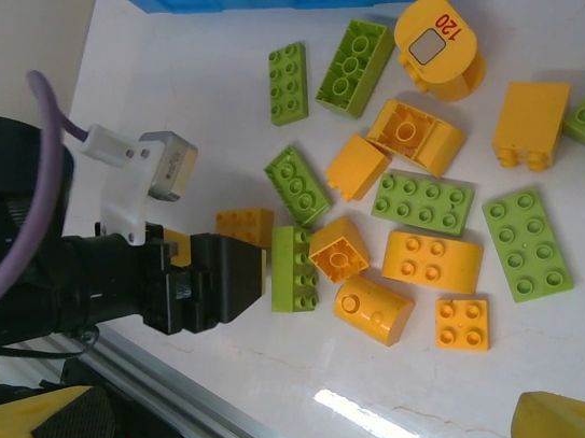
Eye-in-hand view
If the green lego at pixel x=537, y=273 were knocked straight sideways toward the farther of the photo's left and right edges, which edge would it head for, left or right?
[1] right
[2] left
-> [2] left
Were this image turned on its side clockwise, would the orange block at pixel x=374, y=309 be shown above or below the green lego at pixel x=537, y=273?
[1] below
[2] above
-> [2] above
